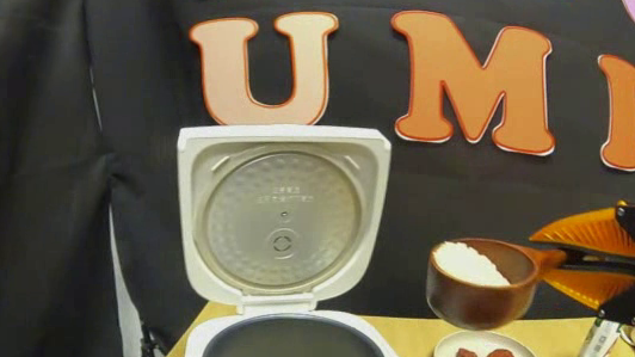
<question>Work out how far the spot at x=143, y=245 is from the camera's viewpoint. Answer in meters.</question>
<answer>0.916</answer>
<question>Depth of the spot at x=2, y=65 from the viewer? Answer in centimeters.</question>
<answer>52.4</answer>
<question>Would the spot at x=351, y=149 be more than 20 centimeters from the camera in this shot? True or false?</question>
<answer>True</answer>
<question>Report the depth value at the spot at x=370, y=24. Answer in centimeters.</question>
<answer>73.3</answer>
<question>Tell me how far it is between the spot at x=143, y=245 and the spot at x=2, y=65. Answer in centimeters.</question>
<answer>63.3</answer>
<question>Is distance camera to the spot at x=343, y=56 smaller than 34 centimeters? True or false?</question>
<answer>False</answer>
